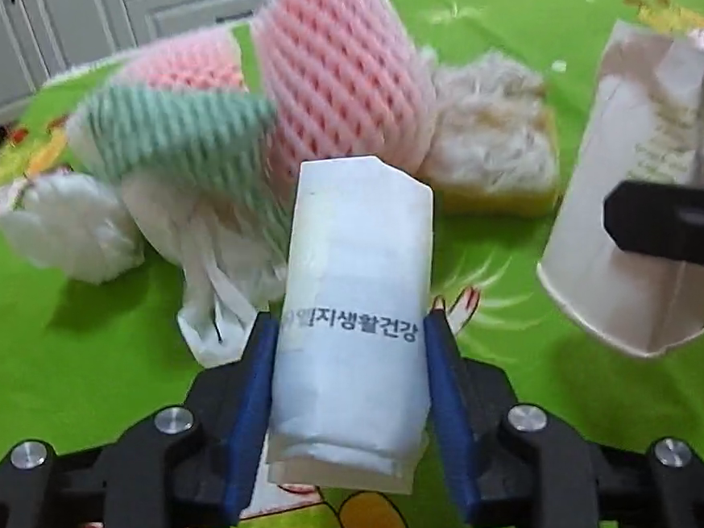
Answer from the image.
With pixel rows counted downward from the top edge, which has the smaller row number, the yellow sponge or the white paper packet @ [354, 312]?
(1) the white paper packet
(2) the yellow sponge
(2)
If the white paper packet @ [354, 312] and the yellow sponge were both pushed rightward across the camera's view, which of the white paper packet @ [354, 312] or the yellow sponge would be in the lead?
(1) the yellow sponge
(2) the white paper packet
(1)
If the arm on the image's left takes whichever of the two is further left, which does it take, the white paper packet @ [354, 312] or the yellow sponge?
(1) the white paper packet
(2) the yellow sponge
(1)
